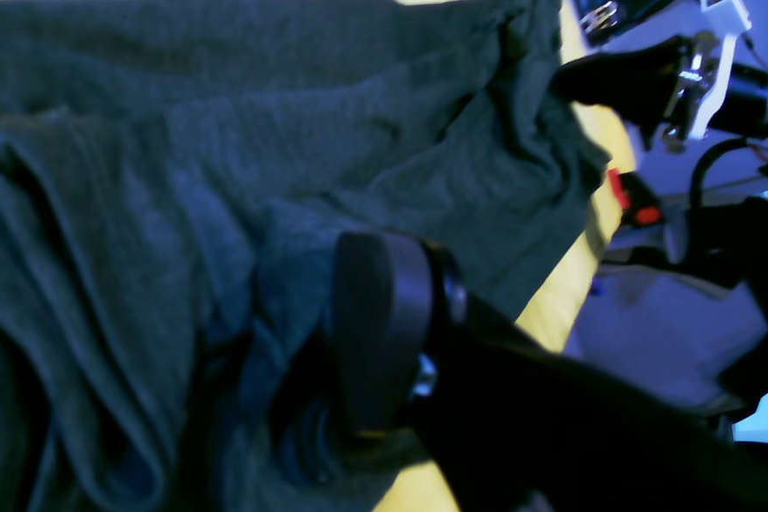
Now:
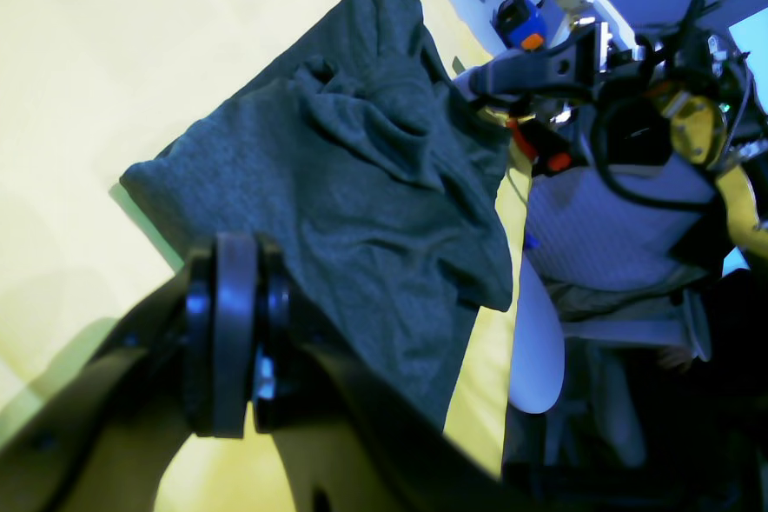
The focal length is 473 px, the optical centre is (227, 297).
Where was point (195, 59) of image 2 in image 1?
out of view
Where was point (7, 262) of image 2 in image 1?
out of view
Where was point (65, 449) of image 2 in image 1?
on the gripper
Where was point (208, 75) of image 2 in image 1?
out of view
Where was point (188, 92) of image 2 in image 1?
out of view
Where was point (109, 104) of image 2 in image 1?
out of view
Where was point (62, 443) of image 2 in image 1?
on the gripper
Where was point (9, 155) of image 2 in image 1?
out of view
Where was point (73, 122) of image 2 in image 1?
out of view
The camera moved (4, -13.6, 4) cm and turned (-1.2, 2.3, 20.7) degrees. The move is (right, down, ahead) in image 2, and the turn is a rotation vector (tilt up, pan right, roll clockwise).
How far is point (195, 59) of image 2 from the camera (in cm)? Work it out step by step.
Match in image 1: out of view, so can't triangulate
Estimated depth ≈ 23.3 cm
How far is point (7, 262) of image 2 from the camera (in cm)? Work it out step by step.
Match in image 1: out of view, so can't triangulate
Estimated depth ≈ 14.6 cm
